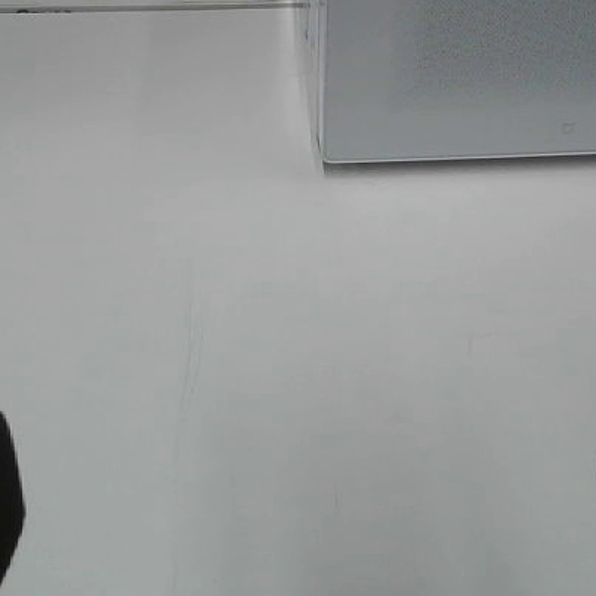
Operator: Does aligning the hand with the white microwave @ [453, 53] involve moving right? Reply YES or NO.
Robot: YES.
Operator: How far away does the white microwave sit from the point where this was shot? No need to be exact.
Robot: 19 in.
